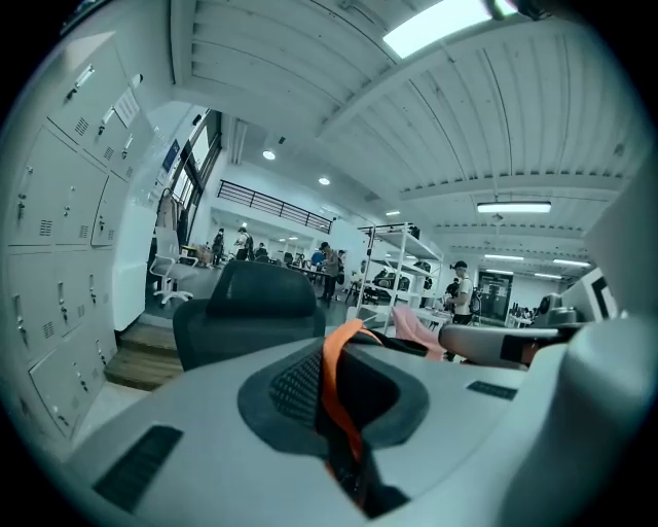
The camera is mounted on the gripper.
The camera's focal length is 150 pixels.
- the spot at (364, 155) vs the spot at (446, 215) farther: The spot at (446, 215).
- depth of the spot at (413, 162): 1.85m.
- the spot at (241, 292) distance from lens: 0.40m.
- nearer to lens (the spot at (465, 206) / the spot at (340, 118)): The spot at (340, 118).
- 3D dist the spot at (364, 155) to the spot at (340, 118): 0.83m.
